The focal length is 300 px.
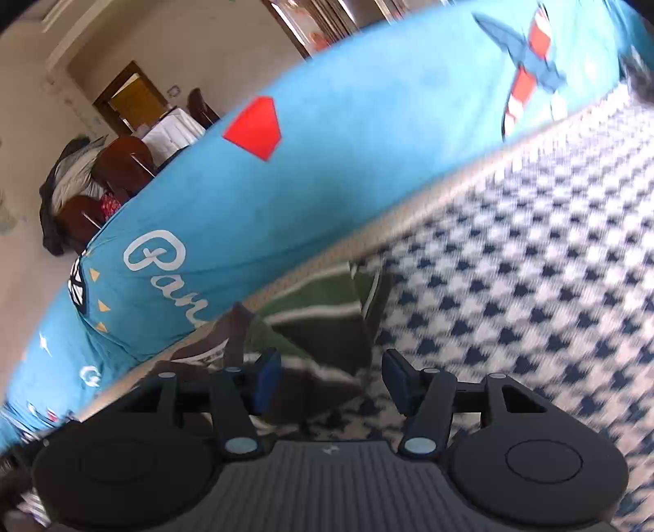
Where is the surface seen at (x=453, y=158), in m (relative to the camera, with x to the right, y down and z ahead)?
(0.123, -0.125, 0.267)

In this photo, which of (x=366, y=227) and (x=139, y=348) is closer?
(x=366, y=227)

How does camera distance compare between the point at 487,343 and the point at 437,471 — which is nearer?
the point at 437,471

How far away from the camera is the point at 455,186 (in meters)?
0.26

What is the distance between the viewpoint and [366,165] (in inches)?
10.79

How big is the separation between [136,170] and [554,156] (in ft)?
5.50

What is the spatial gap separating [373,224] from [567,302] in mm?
189

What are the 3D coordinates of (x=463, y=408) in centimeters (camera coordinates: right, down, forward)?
(4.1, 3.8, 8.2)

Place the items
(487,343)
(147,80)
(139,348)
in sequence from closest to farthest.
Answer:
(487,343) < (139,348) < (147,80)

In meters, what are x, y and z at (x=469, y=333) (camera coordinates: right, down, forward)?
(0.090, 0.032, 0.181)

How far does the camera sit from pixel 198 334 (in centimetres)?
33.6

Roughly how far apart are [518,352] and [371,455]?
144 mm

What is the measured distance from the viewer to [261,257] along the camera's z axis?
1.021 feet

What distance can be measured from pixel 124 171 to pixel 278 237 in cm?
148.6

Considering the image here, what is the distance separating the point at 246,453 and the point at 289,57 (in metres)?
4.17

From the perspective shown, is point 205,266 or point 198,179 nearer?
point 198,179

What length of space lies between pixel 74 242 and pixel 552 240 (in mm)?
2007

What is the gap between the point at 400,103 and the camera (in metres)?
0.25

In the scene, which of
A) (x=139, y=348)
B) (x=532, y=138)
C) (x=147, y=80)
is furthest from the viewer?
(x=147, y=80)

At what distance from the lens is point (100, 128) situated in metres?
2.15

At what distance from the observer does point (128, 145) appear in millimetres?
1179

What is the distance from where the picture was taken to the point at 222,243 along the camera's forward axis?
11.96 inches

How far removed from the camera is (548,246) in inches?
6.99
